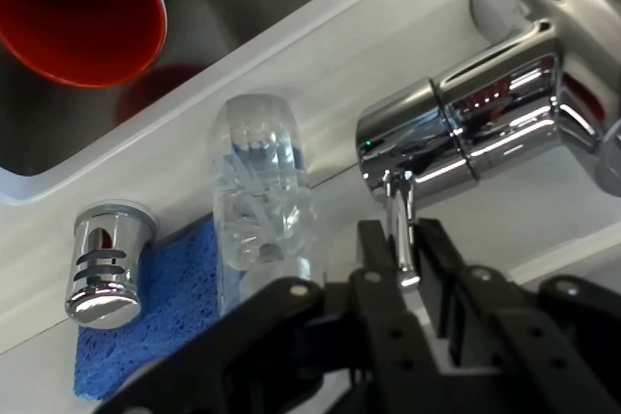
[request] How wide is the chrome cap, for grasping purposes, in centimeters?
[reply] Approximately 3.5 cm
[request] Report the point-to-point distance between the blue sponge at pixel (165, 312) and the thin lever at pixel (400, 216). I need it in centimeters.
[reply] Approximately 15.5 cm
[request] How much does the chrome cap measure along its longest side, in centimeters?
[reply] Approximately 6.9 cm
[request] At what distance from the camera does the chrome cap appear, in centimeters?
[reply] Approximately 26.5 cm
